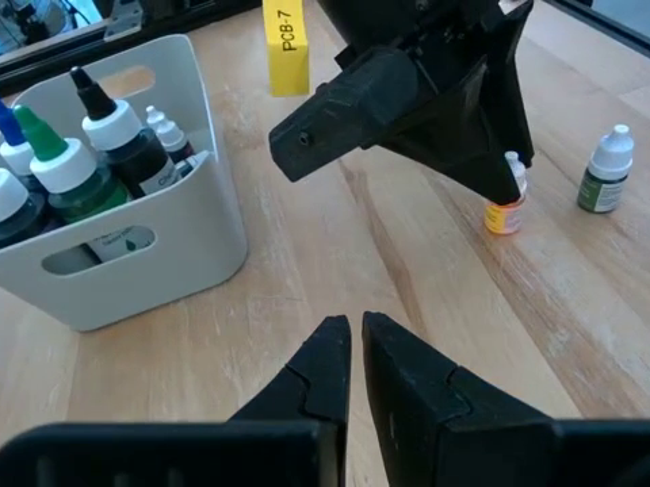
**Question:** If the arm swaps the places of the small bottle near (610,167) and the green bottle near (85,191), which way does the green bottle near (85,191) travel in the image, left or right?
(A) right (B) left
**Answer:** A

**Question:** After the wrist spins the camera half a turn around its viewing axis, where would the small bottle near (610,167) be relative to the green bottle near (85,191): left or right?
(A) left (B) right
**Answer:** A

